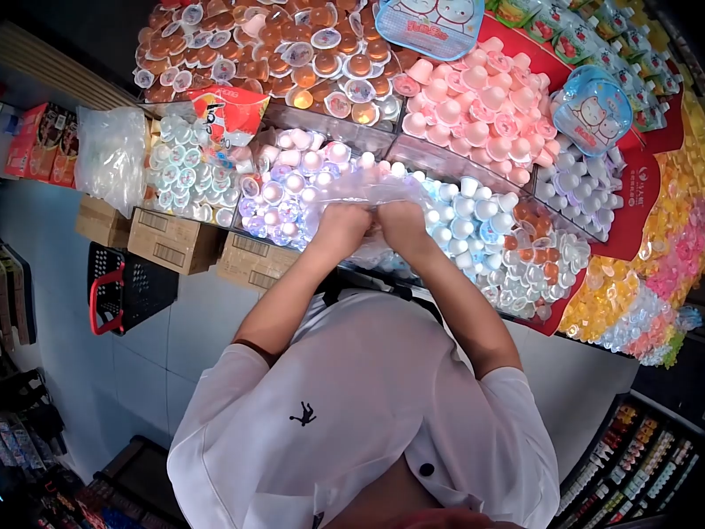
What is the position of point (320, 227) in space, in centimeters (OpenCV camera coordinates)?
(-5.4, -6.3, 46.2)

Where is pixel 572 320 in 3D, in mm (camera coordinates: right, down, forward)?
(670, 169, 609)

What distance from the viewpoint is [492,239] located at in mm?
510

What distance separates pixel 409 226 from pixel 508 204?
0.794 ft

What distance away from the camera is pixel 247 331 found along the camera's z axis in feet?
1.34

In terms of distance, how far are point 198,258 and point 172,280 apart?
784 mm

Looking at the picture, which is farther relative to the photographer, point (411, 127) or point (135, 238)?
point (135, 238)

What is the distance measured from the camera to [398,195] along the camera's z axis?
1.580 feet

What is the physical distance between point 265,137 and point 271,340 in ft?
1.41

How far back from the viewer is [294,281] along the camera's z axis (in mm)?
438

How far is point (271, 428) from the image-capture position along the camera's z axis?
210 mm

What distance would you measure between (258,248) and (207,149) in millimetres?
565

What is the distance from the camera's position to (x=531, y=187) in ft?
1.51

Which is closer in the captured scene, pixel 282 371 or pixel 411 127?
pixel 282 371

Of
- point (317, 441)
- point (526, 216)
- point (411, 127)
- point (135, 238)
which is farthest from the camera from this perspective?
point (135, 238)

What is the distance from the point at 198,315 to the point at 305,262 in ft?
4.32

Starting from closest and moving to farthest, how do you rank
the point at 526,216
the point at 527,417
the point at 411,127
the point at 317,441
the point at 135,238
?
the point at 317,441
the point at 527,417
the point at 411,127
the point at 526,216
the point at 135,238

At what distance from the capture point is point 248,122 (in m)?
0.39

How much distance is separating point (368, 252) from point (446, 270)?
17.4 centimetres

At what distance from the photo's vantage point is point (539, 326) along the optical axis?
2.260 feet

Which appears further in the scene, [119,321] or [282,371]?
[119,321]

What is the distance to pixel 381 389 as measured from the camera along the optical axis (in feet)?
0.85

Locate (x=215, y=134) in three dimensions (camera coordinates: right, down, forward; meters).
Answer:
(-0.248, -0.240, 0.410)
